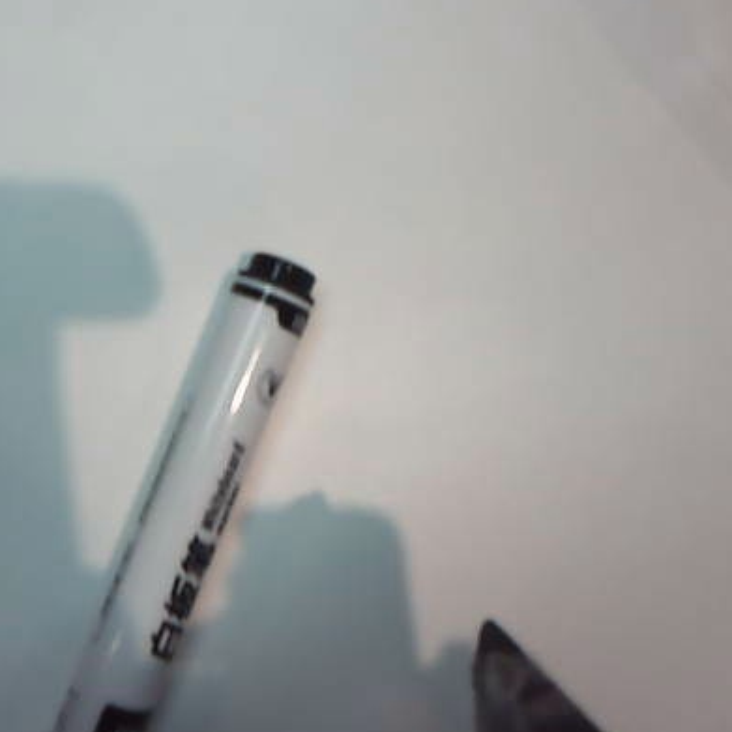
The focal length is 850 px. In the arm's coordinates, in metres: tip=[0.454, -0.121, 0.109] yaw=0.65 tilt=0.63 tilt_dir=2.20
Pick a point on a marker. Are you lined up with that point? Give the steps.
Marker: at (197, 491)
Spot straight below the gripper: (187, 572)
Gap right in the picture ≈ 0.001 m
Gap up in the picture ≈ 0.013 m
Picture right, in the arm's axes = (cos(yaw), sin(yaw)) = (cos(0.65), sin(0.65)) = (0.796, 0.605)
Picture up, in the arm's axes = (-sin(yaw), cos(yaw)) = (-0.605, 0.796)
Move = gap right × picture right + gap up × picture up = 0.001 × (0.796, 0.605) + 0.013 × (-0.605, 0.796) = (-0.007, 0.011) m
Target = tip + move = (0.454, -0.121) + (-0.007, 0.011) = (0.447, -0.110) m
Length of the move = √((-0.007)² + 0.011²) = 0.013 m
Lined up (within 0.02 m)? 0.013 < 0.02, so yes
